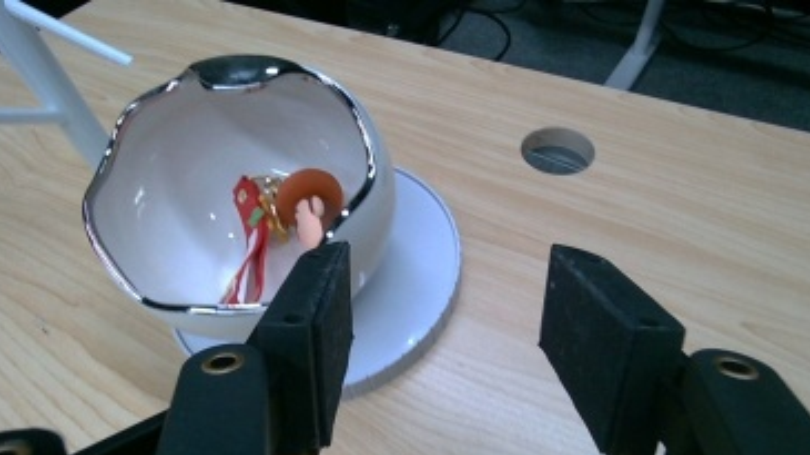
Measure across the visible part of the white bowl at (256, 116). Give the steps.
True span ≈ 12.8 cm
Edges: (95, 254), (378, 135)
Apparent span = sqrt((378 - 95)^2 + (254 - 135)^2) = 307 px
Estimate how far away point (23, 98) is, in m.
0.426
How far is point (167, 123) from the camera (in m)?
0.239
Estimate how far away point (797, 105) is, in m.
1.307
